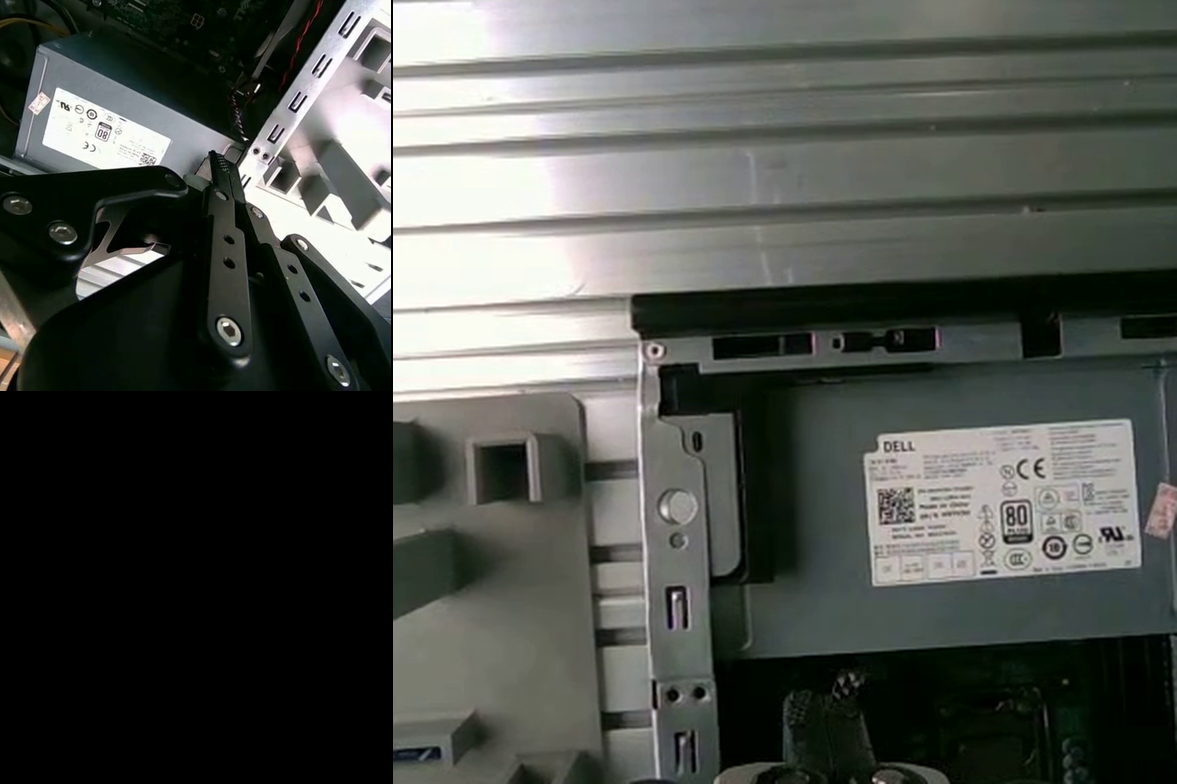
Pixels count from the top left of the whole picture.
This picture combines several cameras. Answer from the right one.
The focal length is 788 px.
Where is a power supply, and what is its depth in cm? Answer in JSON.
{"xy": [975, 569], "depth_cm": 22.0}
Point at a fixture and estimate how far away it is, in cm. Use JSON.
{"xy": [542, 590], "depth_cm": 36.8}
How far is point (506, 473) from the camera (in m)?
0.352
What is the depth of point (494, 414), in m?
0.370
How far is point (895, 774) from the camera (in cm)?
10.9
